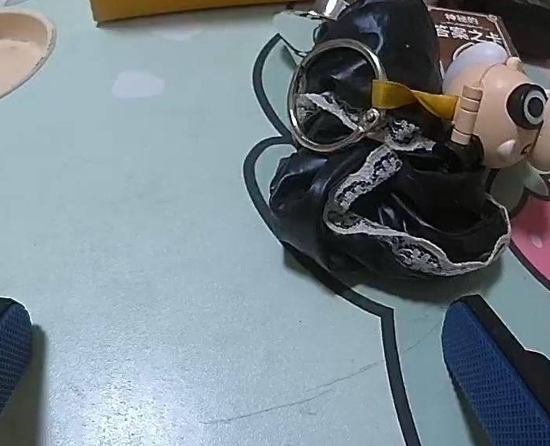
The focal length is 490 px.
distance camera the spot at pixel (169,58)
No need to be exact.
about 0.18 m
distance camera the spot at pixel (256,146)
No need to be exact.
about 0.15 m
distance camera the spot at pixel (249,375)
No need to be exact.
about 0.11 m
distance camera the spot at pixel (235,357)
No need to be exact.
about 0.11 m
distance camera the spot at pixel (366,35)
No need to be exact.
about 0.11 m
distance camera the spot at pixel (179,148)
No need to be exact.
about 0.15 m
